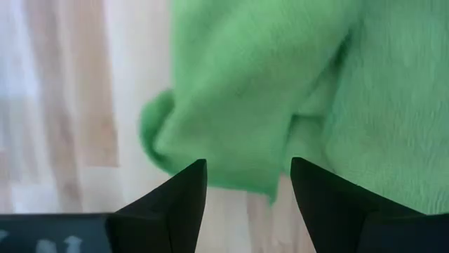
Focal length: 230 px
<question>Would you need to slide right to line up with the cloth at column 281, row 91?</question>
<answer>Yep.</answer>
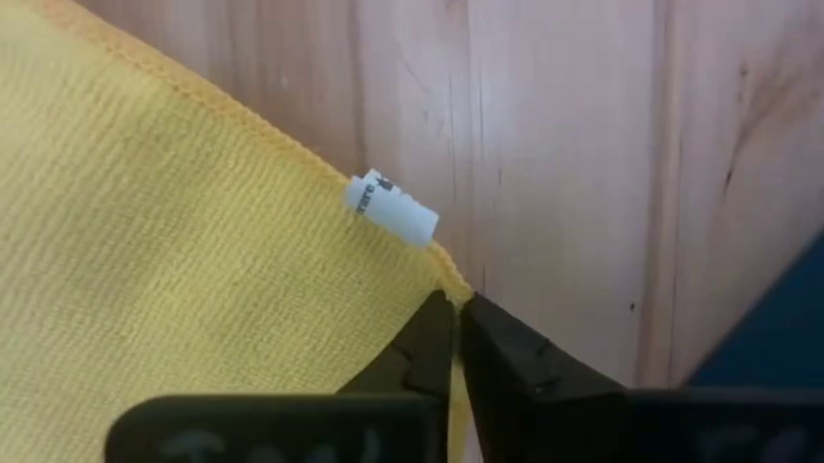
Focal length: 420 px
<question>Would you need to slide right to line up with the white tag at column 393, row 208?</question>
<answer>Nope.</answer>
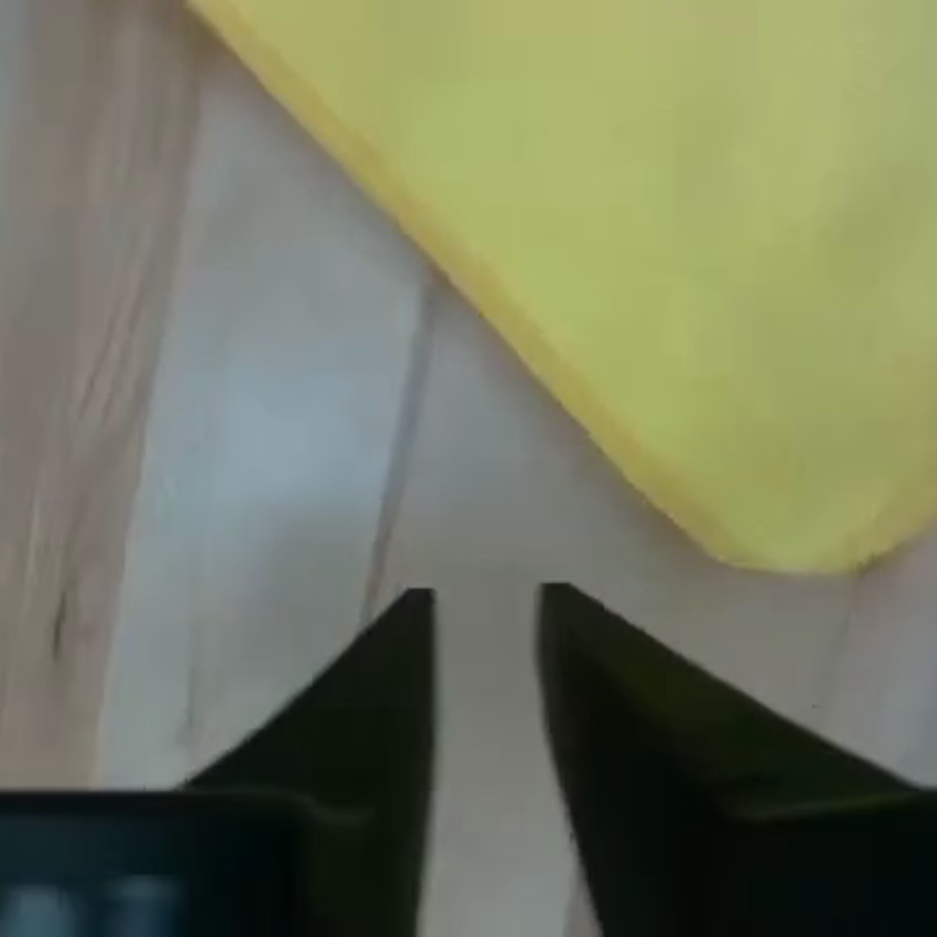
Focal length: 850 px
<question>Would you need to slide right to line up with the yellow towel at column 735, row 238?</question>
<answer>Yep.</answer>
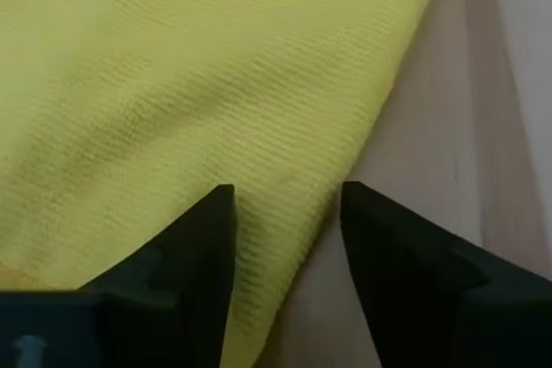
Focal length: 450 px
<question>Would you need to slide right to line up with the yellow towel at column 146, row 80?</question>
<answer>Nope.</answer>
